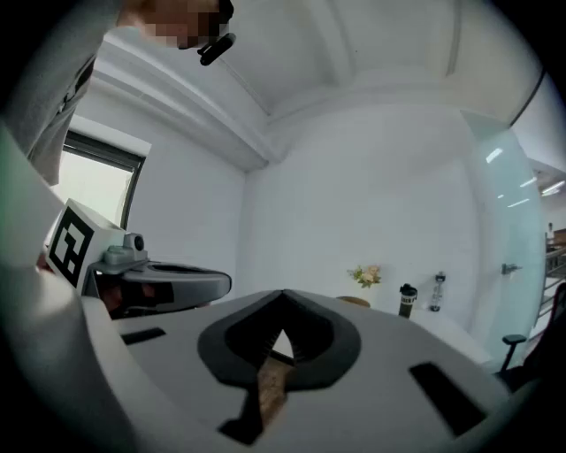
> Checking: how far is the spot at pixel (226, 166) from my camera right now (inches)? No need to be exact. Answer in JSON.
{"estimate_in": 53}
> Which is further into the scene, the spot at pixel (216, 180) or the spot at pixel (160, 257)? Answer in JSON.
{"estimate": "spot at pixel (216, 180)"}
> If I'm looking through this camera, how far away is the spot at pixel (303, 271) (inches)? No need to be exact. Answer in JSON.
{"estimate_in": 41}
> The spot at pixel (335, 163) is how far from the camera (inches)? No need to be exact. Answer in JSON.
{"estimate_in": 40}
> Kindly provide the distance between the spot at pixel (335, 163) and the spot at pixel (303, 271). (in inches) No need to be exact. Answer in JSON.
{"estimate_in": 37}
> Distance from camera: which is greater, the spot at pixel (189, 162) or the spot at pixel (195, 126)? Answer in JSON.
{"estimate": "spot at pixel (189, 162)"}
